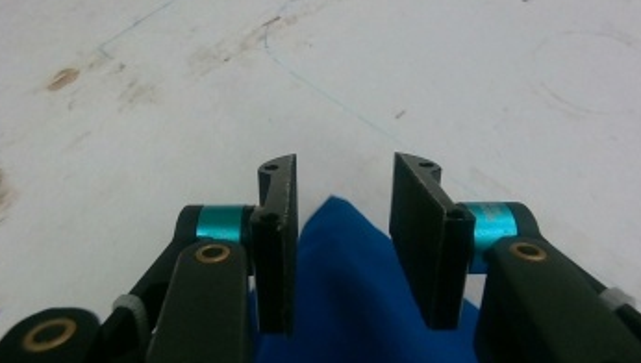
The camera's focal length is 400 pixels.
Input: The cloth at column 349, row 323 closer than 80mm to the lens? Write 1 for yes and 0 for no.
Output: 0
